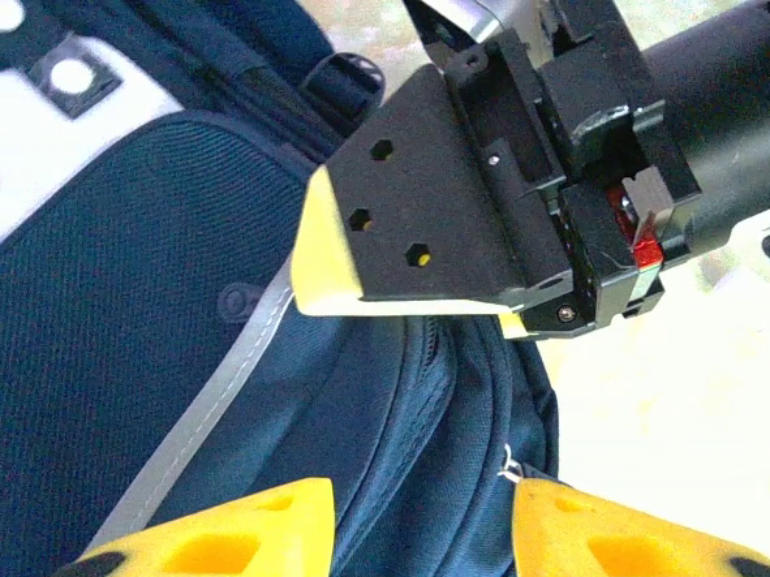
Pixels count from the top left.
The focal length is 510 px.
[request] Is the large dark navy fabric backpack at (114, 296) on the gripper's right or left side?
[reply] left
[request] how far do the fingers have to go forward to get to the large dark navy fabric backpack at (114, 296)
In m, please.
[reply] 0.090 metres
